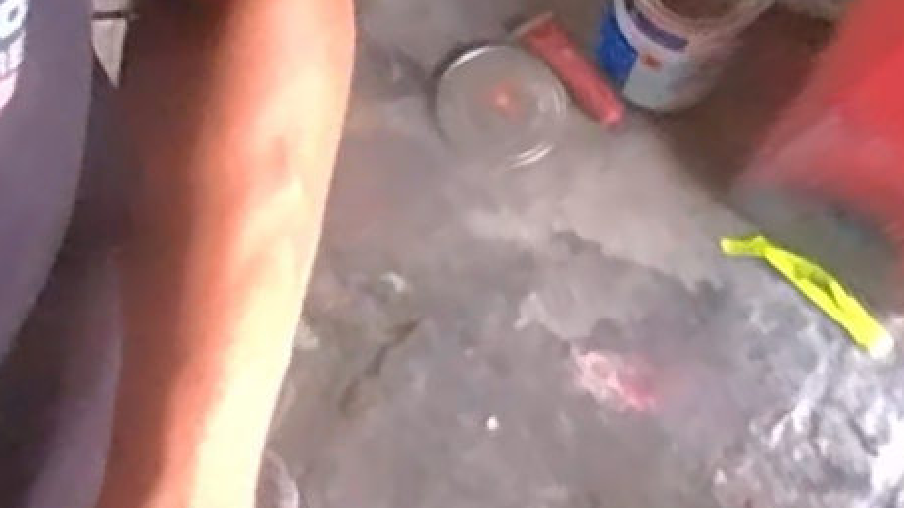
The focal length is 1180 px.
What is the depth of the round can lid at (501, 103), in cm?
148.4
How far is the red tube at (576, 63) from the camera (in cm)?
151.6
